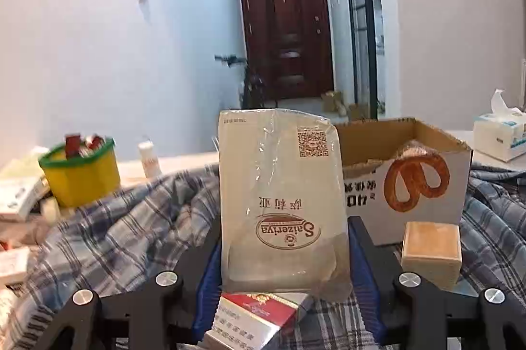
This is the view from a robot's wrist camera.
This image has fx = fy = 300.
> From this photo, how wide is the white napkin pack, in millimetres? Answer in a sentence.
The white napkin pack is approximately 47 mm in width.
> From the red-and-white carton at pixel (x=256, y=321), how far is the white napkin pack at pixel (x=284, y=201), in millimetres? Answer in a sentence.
The straight-line distance between the red-and-white carton and the white napkin pack is 127 mm.
